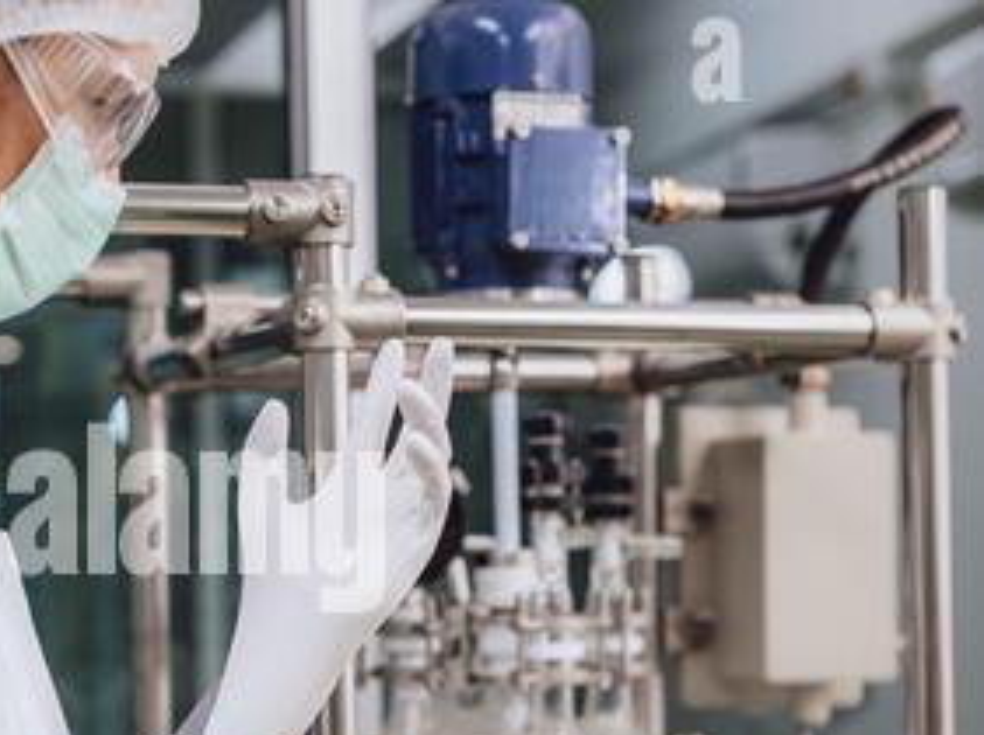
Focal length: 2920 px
Between the white latex glove @ x=330, y=554 and the black hose @ x=859, y=176, which is at greater depth? -> The black hose
How far apart, point to point, are the electrical junction box @ x=786, y=561 and the white latex glove @ x=330, y=554? -> About 0.7 m
The length of the electrical junction box @ x=786, y=561 is what? -> About 0.2 m
